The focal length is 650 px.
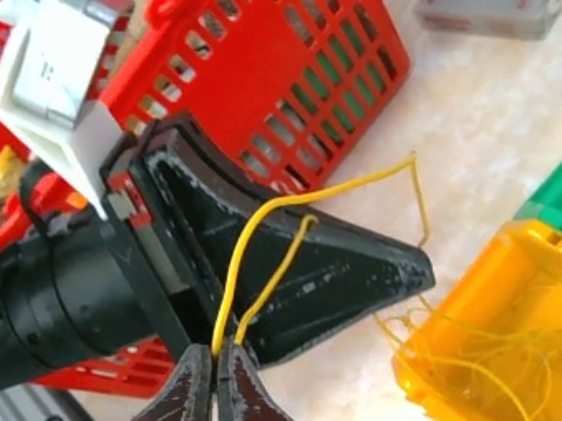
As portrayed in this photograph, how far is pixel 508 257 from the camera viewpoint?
412mm

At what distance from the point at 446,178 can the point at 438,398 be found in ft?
0.68

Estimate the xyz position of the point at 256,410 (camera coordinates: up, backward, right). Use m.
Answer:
(-0.031, -0.100, -0.004)

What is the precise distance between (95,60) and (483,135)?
1.225ft

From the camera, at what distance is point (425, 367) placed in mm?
409

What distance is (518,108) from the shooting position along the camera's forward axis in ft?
1.67

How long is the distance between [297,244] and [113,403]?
0.44 meters

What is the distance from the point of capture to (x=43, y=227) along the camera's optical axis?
0.866ft

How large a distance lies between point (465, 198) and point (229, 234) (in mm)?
304

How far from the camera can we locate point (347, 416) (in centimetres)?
46.9

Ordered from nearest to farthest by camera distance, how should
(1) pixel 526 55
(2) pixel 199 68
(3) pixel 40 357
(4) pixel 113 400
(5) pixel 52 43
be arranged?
(5) pixel 52 43 < (3) pixel 40 357 < (2) pixel 199 68 < (1) pixel 526 55 < (4) pixel 113 400

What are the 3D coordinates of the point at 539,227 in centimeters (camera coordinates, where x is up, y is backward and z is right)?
(-1.0, -36.9, 14.2)

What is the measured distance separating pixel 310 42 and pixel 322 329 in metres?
0.28

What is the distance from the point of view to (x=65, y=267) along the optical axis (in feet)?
0.80

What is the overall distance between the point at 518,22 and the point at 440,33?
3.13 inches

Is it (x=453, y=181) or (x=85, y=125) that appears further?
(x=453, y=181)

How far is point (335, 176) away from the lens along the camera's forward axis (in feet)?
1.90

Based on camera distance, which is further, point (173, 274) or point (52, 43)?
point (173, 274)

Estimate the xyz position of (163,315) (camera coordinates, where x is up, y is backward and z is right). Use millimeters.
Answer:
(-38, -232, -43)

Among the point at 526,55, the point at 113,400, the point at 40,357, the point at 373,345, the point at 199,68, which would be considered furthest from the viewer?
the point at 113,400

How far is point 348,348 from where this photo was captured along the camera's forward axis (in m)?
0.49

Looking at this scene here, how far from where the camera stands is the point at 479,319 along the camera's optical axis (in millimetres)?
425
